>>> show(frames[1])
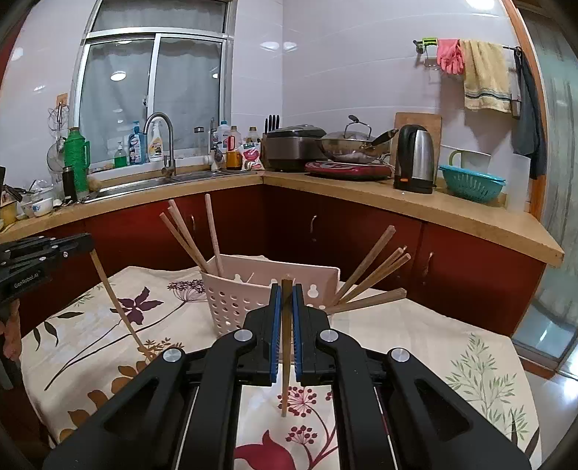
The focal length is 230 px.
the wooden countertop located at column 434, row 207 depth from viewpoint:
19.3 inches.
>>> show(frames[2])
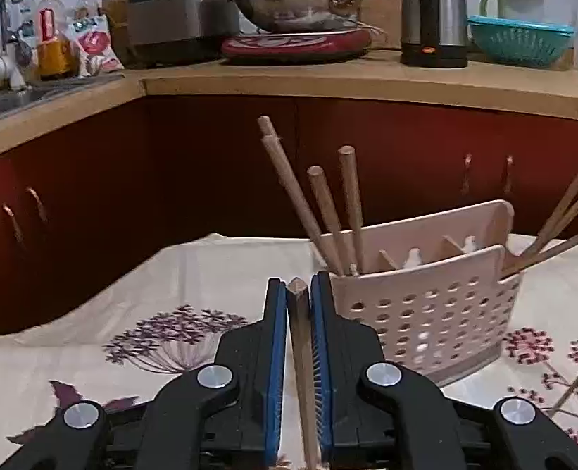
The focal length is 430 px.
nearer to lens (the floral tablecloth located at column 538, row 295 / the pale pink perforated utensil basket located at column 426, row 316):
The pale pink perforated utensil basket.
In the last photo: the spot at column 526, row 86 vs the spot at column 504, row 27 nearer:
The spot at column 526, row 86.
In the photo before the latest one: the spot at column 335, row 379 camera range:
2.4 inches.
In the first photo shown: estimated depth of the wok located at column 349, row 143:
33.8 inches.
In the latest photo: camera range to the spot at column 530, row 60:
32.7 inches.
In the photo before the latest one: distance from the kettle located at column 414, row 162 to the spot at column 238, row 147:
38.9 inches.
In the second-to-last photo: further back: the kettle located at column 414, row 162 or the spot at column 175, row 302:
The kettle located at column 414, row 162.
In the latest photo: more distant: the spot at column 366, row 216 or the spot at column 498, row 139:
The spot at column 366, row 216.
